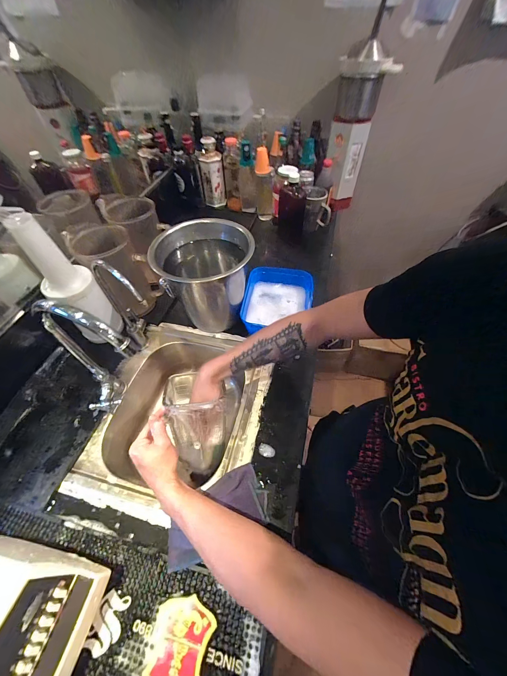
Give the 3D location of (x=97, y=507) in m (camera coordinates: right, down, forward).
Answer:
(-0.273, 0.295, 0.438)

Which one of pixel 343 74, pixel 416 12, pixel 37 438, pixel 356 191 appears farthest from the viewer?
pixel 356 191

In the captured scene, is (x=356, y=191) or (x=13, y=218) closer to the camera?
(x=13, y=218)

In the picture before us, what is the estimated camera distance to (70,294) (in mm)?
510

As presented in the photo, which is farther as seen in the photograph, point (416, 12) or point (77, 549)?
point (416, 12)

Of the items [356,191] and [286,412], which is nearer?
[286,412]

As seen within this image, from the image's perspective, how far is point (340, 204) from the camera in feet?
3.33

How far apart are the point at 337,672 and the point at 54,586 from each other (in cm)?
33.5

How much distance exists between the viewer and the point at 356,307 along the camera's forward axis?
1.322 feet

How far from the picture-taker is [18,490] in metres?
0.45

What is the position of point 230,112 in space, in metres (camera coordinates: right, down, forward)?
(-0.080, -0.798, 0.889)

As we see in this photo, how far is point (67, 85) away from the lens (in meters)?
1.11

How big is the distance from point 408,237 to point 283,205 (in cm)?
82.7

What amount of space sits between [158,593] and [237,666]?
0.447 feet

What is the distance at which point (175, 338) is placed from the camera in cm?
64.9

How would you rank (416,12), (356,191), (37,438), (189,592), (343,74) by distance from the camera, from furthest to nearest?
1. (356,191)
2. (343,74)
3. (416,12)
4. (37,438)
5. (189,592)

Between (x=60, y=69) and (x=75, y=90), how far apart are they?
0.08 meters

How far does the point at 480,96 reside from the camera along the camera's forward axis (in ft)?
2.68

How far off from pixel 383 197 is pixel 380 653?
1.32m

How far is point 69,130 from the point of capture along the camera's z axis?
1127 millimetres

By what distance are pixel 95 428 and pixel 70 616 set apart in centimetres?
29.7

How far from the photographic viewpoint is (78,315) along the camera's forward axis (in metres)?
0.31

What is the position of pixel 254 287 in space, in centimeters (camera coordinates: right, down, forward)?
(0.3, -14.2, 70.4)
